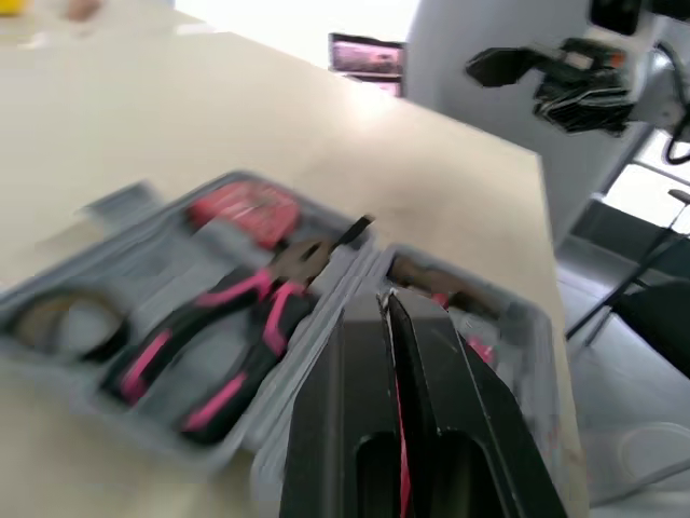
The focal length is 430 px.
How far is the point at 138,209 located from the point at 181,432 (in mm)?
151

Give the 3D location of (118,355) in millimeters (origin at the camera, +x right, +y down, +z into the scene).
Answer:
(-96, 39, 176)

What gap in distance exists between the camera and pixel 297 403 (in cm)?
6.4

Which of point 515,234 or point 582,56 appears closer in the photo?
point 582,56

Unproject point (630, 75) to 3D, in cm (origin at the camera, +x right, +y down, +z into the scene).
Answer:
(18.6, -12.4, 28.1)

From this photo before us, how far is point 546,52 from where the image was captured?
0.306 m

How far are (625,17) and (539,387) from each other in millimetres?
240

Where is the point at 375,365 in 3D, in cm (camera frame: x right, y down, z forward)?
(0.4, 1.6, 6.7)

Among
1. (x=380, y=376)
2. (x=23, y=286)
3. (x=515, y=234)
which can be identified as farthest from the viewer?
(x=515, y=234)

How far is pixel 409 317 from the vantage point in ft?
0.255

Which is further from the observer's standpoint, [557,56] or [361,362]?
[557,56]

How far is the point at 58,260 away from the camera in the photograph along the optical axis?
0.221 metres

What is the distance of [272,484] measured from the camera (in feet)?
0.494

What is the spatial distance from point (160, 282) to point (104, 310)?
0.032 m

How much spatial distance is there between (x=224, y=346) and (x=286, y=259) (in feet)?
0.250

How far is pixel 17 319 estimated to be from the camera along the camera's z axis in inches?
6.87

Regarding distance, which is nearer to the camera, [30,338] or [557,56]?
[30,338]

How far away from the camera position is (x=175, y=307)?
0.211 m

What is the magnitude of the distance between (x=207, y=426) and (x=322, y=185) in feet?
0.874

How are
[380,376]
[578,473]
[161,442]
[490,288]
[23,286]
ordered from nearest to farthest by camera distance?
[380,376], [161,442], [23,286], [578,473], [490,288]

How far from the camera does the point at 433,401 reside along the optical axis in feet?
0.201

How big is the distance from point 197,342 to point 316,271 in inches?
3.33

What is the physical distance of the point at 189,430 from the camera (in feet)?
0.516
